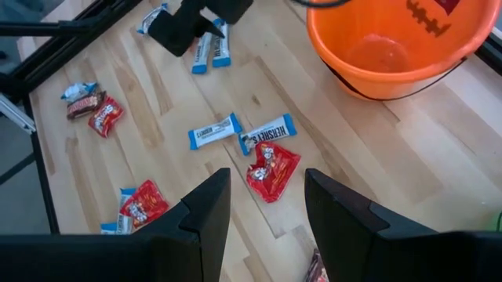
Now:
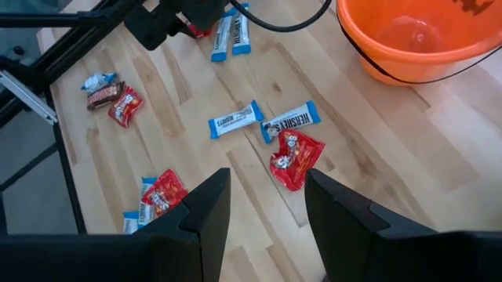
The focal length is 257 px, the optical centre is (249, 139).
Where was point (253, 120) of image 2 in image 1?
[232, 132]
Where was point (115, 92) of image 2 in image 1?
[96, 102]
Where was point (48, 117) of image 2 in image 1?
[26, 127]
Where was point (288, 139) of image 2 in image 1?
[264, 151]
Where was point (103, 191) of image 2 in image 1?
[81, 202]
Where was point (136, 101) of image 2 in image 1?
[116, 111]
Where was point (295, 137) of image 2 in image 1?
[271, 149]
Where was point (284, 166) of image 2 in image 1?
[260, 178]
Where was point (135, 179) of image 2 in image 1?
[113, 190]
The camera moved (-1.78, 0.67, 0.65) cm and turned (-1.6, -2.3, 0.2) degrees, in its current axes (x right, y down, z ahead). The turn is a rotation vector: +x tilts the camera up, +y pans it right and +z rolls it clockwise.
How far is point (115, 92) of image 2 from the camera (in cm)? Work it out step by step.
In image 1: (96, 102)
Lens distortion: small
With the camera's turn undone = (96, 102) rotated by (1.6, 2.3, -0.2) degrees = (109, 96)
Parallax in x = 109 - 115 = -6 px, too small to triangulate
Depth by eye ≈ 51.4 cm
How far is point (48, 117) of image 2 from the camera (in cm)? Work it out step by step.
In image 1: (26, 127)
Lens distortion: small
With the camera's turn undone = (26, 127) rotated by (1.6, 2.3, -0.2) degrees = (43, 121)
Parallax in x = 43 - 48 = -5 px, too small to triangulate
Depth by eye ≈ 57.7 cm
